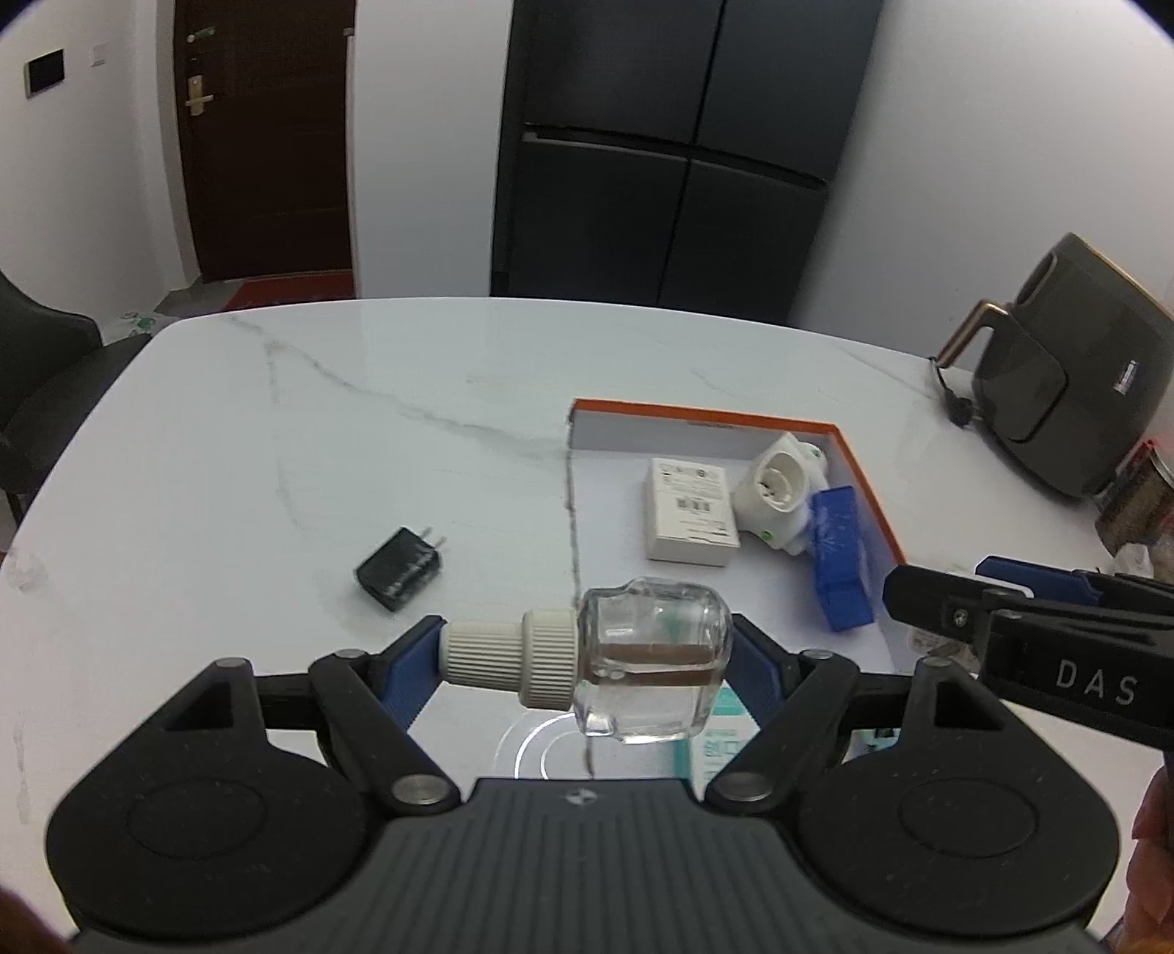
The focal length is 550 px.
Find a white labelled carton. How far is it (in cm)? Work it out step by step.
Pixel: (690, 522)
Edge pixels: (645, 508), (733, 517)
Span in pixels = sqrt((733 - 645)^2 + (517 - 508)^2) = 88 px
Physical span ≈ 6.1 cm
Depth = focal length * physical span / span in pixels = 550 * 6.1 / 88 = 38.1 cm
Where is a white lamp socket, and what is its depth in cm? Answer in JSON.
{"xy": [782, 492], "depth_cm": 37.1}
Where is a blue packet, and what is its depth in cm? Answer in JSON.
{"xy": [837, 558], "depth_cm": 31.7}
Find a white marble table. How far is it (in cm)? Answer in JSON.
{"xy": [294, 456], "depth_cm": 38.1}
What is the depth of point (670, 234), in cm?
124.3
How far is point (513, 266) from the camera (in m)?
1.27
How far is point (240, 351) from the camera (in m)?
0.47
